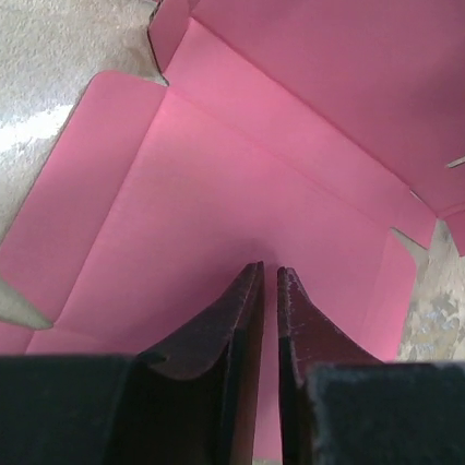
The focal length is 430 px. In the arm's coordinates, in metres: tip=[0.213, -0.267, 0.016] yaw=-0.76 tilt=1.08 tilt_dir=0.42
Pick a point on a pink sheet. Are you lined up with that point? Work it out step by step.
Pink sheet: at (336, 72)
Where the gripper would land if lowered straight down: (257, 275)
Error right in the image ≈ 0.017 m
Error up in the image ≈ 0.073 m
Image right, in the arm's axes = (cos(yaw), sin(yaw)) = (cos(-0.76), sin(-0.76)) = (0.725, -0.689)
Image up, in the arm's axes = (-sin(yaw), cos(yaw)) = (0.689, 0.725)
Move = error right × image right + error up × image up = 0.017 × (0.725, -0.689) + 0.073 × (0.689, 0.725) = (0.063, 0.041) m
New position = tip + move = (0.213, -0.267) + (0.063, 0.041) = (0.276, -0.226) m
Length of the move = √(0.063² + 0.041²) = 0.075 m
Lined up (within 0.02 m)? 0.075 ≥ 0.02, so no
